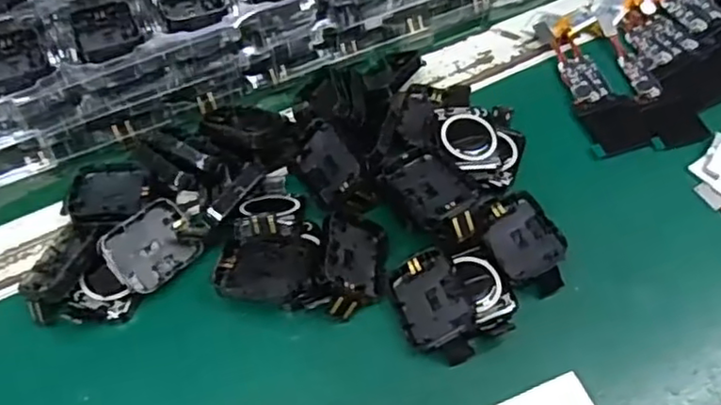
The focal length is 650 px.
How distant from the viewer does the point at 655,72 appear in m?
0.380

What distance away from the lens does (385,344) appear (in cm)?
28.9

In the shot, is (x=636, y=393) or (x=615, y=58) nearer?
(x=636, y=393)

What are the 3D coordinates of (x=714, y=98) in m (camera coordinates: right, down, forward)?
(0.200, -0.059, 0.367)

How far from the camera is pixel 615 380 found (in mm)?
282

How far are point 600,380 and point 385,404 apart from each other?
94 millimetres

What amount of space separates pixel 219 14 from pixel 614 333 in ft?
0.818

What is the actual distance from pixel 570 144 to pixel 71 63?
26.2 centimetres

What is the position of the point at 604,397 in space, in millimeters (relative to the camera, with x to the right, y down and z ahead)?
(104, 83, 276)

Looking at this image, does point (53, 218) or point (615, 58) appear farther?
point (615, 58)

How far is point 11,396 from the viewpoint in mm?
280

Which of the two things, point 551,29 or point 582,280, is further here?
point 551,29

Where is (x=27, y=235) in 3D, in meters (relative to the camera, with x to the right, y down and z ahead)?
(-0.163, 0.016, 0.317)

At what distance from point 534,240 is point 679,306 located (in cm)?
7.3

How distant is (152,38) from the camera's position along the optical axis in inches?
12.90

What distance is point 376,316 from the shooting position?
0.295 meters

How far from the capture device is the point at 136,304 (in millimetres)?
297

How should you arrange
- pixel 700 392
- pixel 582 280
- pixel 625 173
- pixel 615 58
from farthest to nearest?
1. pixel 615 58
2. pixel 625 173
3. pixel 582 280
4. pixel 700 392

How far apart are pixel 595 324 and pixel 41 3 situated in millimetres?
325

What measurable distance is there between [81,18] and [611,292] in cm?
30.0

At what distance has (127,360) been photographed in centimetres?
29.1

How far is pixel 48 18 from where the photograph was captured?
0.339 meters

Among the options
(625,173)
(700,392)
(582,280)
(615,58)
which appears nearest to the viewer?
(700,392)
